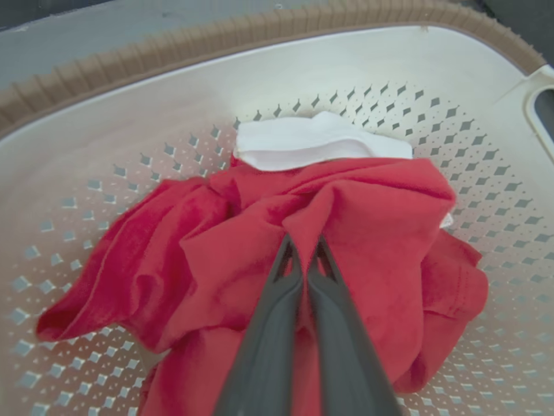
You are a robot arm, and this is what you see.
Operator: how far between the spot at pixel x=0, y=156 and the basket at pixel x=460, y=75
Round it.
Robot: 21 centimetres
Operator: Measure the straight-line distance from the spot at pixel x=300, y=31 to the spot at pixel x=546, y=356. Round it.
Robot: 20 centimetres
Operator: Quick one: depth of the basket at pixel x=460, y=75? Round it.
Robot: 14 centimetres
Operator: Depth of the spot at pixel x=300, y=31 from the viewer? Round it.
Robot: 12 centimetres
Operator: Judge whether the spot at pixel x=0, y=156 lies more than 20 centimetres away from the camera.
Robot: no
